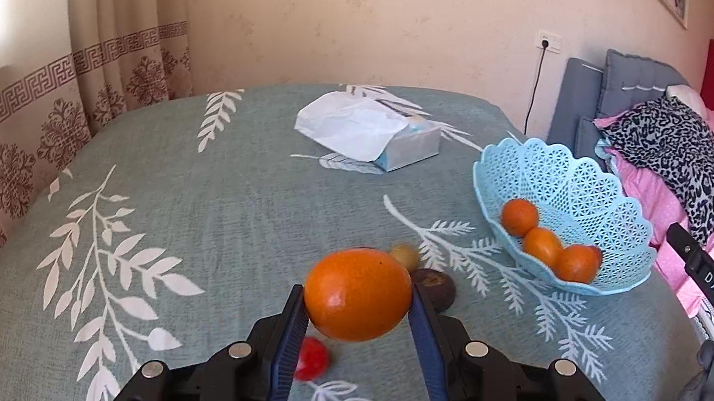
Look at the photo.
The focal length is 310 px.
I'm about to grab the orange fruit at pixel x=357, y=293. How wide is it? roughly 1.5 inches
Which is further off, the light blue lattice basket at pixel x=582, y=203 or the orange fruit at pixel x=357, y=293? Looks like the light blue lattice basket.
